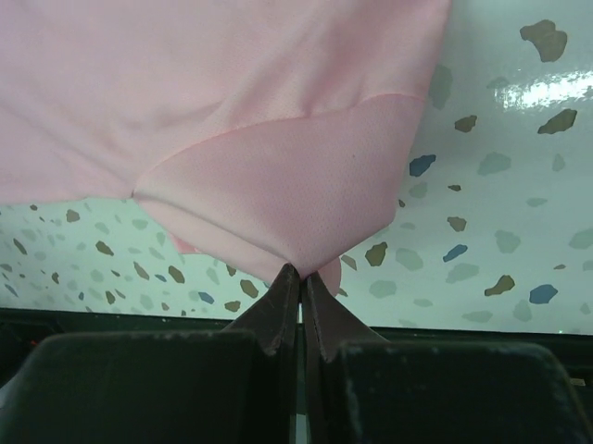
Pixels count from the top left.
1. Tell me the distance from the viewpoint to point (570, 170). Measure in millimetres. Format: JSON
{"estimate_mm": 170}
2. How far from the camera would you say point (440, 185) is, in millimetres? Format: JSON
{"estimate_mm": 195}
3. So how far away from us is point (37, 277) in this picture, in millimetres? Format: JSON
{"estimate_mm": 404}
4. How far does point (346, 297) lie from the point of view of this shot, in millimetres? Format: JSON
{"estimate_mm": 261}
5. Is point (259, 353) or point (560, 147) the nearer one? Format: JSON
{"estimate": "point (259, 353)"}
